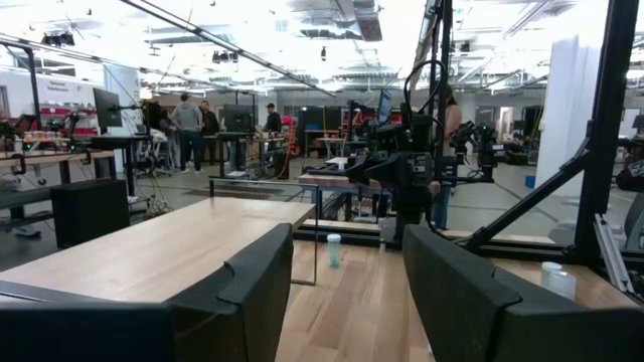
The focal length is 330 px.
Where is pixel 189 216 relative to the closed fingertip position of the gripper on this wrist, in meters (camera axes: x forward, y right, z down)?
(0.346, -0.198, 0.027)

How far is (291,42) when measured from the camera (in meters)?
4.670

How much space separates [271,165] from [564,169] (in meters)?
4.358

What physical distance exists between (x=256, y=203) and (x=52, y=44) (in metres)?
5.494

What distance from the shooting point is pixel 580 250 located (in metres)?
0.650

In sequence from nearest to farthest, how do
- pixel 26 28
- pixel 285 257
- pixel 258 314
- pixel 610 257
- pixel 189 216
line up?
pixel 258 314
pixel 285 257
pixel 189 216
pixel 610 257
pixel 26 28

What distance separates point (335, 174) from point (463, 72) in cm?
368.1

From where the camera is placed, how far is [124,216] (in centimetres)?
275.3

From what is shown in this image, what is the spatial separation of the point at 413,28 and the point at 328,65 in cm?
125.2

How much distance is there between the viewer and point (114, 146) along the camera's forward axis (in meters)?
3.388

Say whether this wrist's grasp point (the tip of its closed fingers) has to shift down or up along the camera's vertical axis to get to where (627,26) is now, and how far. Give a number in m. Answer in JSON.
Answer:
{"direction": "up", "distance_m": 0.300}

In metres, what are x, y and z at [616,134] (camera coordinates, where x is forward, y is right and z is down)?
(0.601, 0.544, -0.092)

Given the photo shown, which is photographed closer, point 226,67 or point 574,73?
point 574,73

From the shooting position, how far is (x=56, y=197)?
236.0 centimetres

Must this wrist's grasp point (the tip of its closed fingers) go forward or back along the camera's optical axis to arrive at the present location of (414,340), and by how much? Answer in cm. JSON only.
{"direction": "forward", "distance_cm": 31.2}

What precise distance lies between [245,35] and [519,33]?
3778 mm

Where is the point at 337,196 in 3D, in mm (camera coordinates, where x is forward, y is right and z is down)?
(2447, 100, 95)

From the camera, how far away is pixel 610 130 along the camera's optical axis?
60.3 cm

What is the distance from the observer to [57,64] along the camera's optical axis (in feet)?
14.175

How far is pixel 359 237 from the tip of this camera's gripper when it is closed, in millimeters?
664

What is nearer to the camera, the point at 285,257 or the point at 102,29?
the point at 285,257

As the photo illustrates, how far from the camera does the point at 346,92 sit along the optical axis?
4.826m

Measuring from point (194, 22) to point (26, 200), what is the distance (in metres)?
3.102

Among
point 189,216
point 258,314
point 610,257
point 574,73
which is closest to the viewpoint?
point 258,314

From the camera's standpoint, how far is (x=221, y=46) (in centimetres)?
466.0

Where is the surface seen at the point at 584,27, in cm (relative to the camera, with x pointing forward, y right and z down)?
(357.6, 288.1, -173.3)

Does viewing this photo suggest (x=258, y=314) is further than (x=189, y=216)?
No
